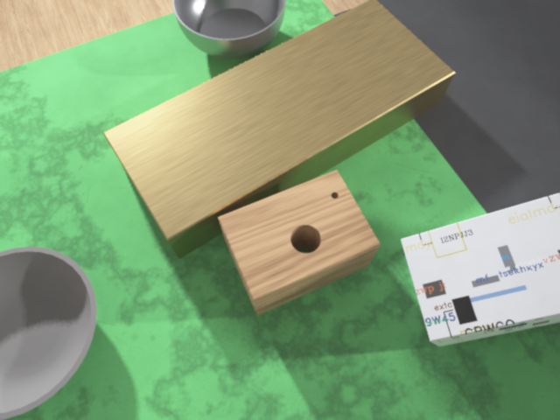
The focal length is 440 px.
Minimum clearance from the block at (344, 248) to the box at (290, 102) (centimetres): 0.6
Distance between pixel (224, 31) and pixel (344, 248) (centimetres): 21.2
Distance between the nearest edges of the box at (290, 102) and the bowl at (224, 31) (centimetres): 1.3
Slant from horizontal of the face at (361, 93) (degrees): 0
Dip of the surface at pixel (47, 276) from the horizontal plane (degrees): 40
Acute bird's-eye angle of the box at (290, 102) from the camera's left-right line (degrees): 34
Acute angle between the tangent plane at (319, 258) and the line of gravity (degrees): 90
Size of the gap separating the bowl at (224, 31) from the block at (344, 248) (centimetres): 12.0
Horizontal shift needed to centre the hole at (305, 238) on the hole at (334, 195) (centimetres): 3.2
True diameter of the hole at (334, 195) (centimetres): 0.4
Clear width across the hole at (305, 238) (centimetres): 1.7
